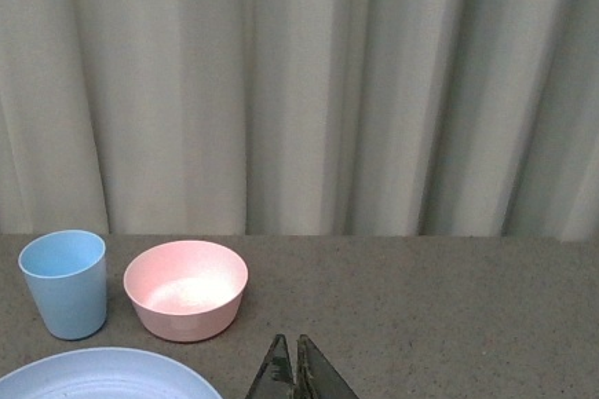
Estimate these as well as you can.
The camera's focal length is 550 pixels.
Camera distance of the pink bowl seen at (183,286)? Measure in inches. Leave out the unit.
22.9

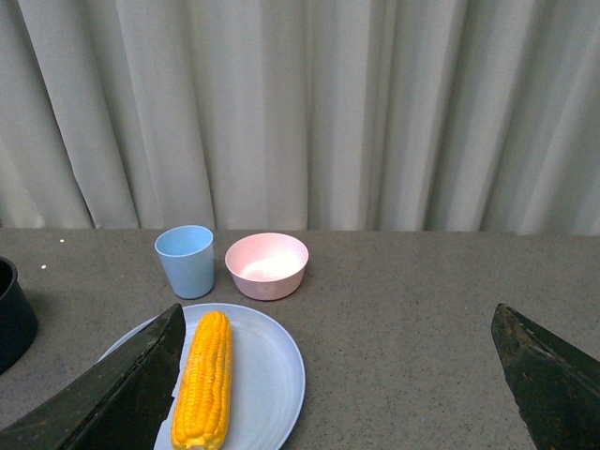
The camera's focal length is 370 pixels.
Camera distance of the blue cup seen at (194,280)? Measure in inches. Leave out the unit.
20.0

